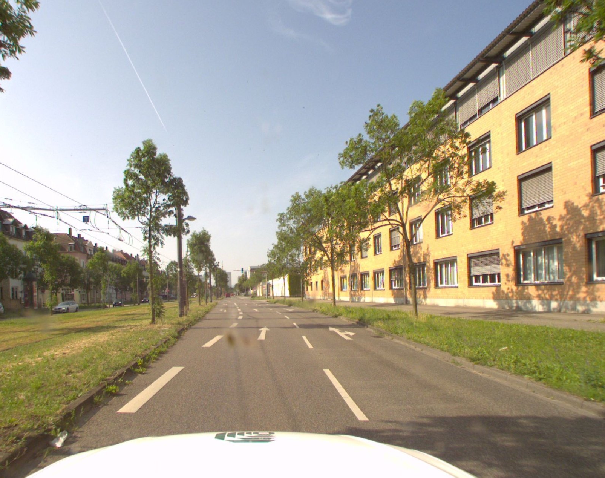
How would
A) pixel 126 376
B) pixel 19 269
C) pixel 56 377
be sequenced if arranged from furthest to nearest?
pixel 19 269
pixel 126 376
pixel 56 377

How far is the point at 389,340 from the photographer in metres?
12.6

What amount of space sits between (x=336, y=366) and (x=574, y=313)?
14935 millimetres

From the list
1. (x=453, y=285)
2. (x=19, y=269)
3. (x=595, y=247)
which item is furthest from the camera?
(x=19, y=269)

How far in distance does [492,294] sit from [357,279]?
21.6 meters

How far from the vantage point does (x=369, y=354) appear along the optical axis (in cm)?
938

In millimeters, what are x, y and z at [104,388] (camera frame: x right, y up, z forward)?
(-3047, -2233, 4934)

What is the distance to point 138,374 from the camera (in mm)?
6428

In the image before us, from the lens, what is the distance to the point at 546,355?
7.36 meters

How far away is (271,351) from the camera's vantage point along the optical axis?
9.56 meters

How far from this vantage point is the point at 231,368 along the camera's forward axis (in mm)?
7171

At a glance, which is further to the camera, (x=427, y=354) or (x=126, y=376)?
(x=427, y=354)

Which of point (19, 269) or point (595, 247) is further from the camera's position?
point (19, 269)

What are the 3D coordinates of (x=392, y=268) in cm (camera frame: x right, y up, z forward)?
(783, -290, 3556)

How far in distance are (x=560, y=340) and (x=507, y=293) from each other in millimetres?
12560

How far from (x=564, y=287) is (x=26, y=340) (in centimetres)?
2260

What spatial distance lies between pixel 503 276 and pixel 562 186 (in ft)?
17.2

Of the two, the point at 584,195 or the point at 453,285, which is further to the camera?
the point at 453,285

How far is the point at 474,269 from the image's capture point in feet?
81.6

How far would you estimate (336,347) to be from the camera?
10529 millimetres

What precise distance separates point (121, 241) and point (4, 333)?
10539 mm

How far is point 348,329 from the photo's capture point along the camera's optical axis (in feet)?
52.1

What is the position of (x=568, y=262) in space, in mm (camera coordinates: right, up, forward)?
(11411, -1223, 18466)
